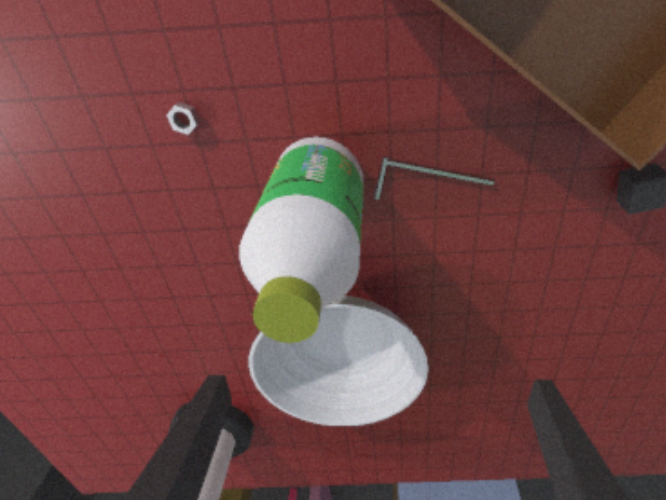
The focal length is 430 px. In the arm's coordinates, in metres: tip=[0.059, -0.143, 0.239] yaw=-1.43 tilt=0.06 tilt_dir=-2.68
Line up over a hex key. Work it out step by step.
Hex key: pixel (424, 169)
Where the gripper would land: (377, 153)
Gap right in the picture ~ 0.033 m
Gap up in the picture ~ -0.010 m
Picture right, in the arm's axes = (cos(yaw), sin(yaw)) = (cos(-1.43), sin(-1.43)) = (0.140, -0.990)
Picture up, in the arm's axes = (-sin(yaw), cos(yaw)) = (0.990, 0.140)
Move = gap right * picture right + gap up * picture up = 0.033 * (0.140, -0.990) + (-0.010) * (0.990, 0.140) = (-0.005, -0.034) m
Target = tip + move = (0.059, -0.143) + (-0.005, -0.034) = (0.054, -0.177) m
Length of the move = sqrt((-0.005)**2 + (-0.034)**2) = 0.034 m
Lined up already (within 0.02 m)? 0.034 >= 0.02, so no
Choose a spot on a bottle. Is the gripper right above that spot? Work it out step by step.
Bottle: pixel (304, 238)
Where the gripper would land: (377, 153)
Gap right in the picture ~ -0.035 m
Gap up in the picture ~ 0.002 m
Picture right, in the arm's axes = (cos(yaw), sin(yaw)) = (cos(-1.43), sin(-1.43)) = (0.140, -0.990)
Picture up, in the arm's axes = (-sin(yaw), cos(yaw)) = (0.990, 0.140)
Move = gap right * picture right + gap up * picture up = -0.035 * (0.140, -0.990) + 0.002 * (0.990, 0.140) = (-0.003, 0.035) m
Target = tip + move = (0.059, -0.143) + (-0.003, 0.035) = (0.056, -0.108) m
Length of the move = sqrt((-0.003)**2 + 0.035**2) = 0.035 m
Lined up (within 0.02 m)? 0.035 >= 0.02, so no
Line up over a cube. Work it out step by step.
Cube: pixel (643, 189)
Where the gripper would land: (377, 153)
Gap right in the picture ~ 0.183 m
Gap up in the picture ~ -0.014 m
Picture right, in the arm's axes = (cos(yaw), sin(yaw)) = (cos(-1.43), sin(-1.43)) = (0.140, -0.990)
Picture up, in the arm's axes = (-sin(yaw), cos(yaw)) = (0.990, 0.140)
Move = gap right * picture right + gap up * picture up = 0.183 * (0.140, -0.990) + (-0.014) * (0.990, 0.140) = (0.012, -0.183) m
Target = tip + move = (0.059, -0.143) + (0.012, -0.183) = (0.071, -0.326) m
Length of the move = sqrt(0.012**2 + (-0.183)**2) = 0.183 m
Lined up already (within 0.02 m)? 0.183 >= 0.02, so no
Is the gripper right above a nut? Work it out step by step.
Nut: pixel (176, 120)
Where the gripper would land: (377, 153)
Gap right in the picture ~ -0.132 m
Gap up in the picture ~ 0.022 m
Picture right, in the arm's axes = (cos(yaw), sin(yaw)) = (cos(-1.43), sin(-1.43)) = (0.140, -0.990)
Picture up, in the arm's axes = (-sin(yaw), cos(yaw)) = (0.990, 0.140)
Move = gap right * picture right + gap up * picture up = -0.132 * (0.140, -0.990) + 0.022 * (0.990, 0.140) = (0.003, 0.134) m
Target = tip + move = (0.059, -0.143) + (0.003, 0.134) = (0.062, -0.009) m
Length of the move = sqrt(0.003**2 + 0.134**2) = 0.134 m
Lined up (within 0.02 m)? 0.134 >= 0.02, so no
